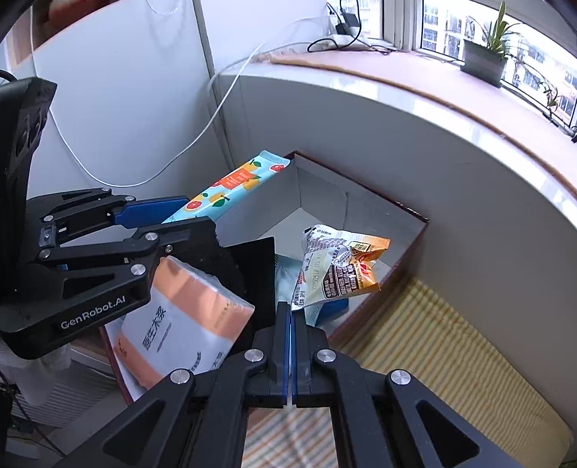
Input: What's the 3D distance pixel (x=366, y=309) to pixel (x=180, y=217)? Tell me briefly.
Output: Measured in 3D, the distance from pixel (x=366, y=309) to pixel (x=180, y=217) is 16 cm.
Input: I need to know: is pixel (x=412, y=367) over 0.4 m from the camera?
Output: no
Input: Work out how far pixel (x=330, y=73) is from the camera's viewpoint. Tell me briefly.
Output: Pixel (x=330, y=73) sits 24 cm from the camera.
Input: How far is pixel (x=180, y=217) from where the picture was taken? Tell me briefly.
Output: From the viewpoint of this photo, pixel (x=180, y=217) is 15 cm away.
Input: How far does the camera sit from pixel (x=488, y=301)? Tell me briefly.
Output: From the lens, pixel (x=488, y=301) is about 18 cm away.
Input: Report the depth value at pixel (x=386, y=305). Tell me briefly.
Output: Looking through the camera, pixel (x=386, y=305) is about 25 cm away.
